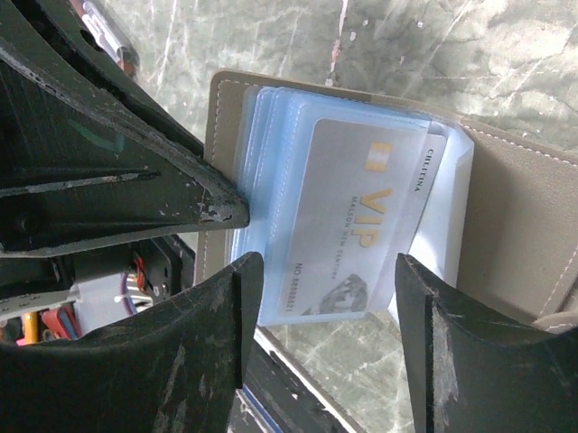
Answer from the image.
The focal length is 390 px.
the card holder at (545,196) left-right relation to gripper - Right.
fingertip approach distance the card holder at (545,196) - 0.4in.
